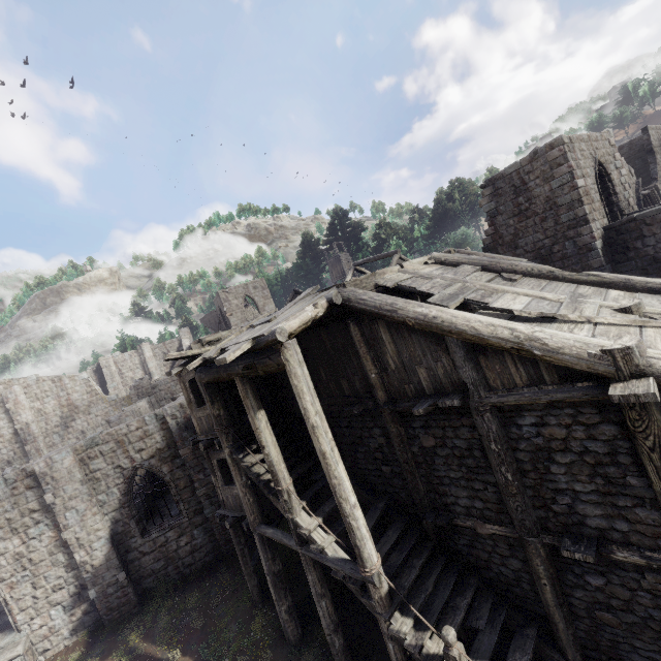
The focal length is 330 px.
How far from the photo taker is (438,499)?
26.2 feet

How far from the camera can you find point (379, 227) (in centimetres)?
7206

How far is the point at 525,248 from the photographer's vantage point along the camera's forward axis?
58.0 feet

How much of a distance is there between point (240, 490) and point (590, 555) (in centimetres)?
858

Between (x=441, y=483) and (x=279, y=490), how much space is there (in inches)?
159

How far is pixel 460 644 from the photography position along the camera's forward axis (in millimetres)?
6047

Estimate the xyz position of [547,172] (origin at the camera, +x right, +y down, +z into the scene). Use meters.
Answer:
(10.33, -7.49, 15.71)

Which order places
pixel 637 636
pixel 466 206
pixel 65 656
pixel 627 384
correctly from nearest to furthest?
pixel 627 384 < pixel 637 636 < pixel 65 656 < pixel 466 206

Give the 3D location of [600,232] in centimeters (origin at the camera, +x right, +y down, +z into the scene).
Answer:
(1265, -457, 1548)

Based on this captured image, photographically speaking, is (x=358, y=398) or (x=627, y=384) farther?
(x=358, y=398)

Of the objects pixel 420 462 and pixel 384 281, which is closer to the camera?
pixel 420 462

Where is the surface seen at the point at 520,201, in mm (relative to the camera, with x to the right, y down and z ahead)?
(9820, -6663, 17125)

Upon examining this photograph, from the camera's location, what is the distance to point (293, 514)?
27.9 feet

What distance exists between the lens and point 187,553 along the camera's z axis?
15.0 metres

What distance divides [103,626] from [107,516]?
4310mm

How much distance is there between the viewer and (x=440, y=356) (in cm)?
698

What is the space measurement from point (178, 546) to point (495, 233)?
2257cm

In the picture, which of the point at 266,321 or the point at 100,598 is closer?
the point at 266,321

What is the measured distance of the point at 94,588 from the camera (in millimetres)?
13523

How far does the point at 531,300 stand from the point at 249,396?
7.15 m

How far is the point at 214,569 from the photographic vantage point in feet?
49.0

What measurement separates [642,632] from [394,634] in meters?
4.35

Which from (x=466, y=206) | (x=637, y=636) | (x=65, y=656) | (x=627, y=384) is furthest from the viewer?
(x=466, y=206)
